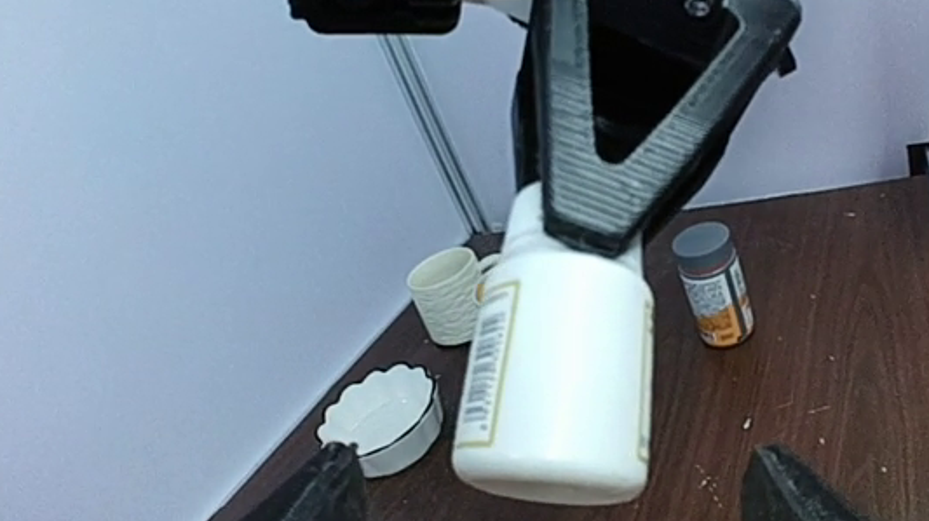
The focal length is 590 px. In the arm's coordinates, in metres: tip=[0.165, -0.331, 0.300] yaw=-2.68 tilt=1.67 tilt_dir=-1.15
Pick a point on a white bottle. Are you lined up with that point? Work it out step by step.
White bottle: pixel (558, 384)
Going straight down, the gripper lands at: (555, 480)
Offset right in the image ≈ 0.008 m
Offset up in the image ≈ 0.001 m
Image right, in the arm's axes = (cos(yaw), sin(yaw)) = (cos(-2.68), sin(-2.68)) = (-0.895, -0.445)
Image up, in the arm's axes = (-sin(yaw), cos(yaw)) = (0.445, -0.895)
Move = offset right × image right + offset up × image up = 0.008 × (-0.895, -0.445) + 0.001 × (0.445, -0.895) = (-0.007, -0.004) m
Target = tip + move = (0.165, -0.331) + (-0.007, -0.004) = (0.158, -0.335) m
Length of the move = √((-0.007)² + (-0.004)²) = 0.008 m
Lined up (within 0.02 m)? 0.008 < 0.02, so yes
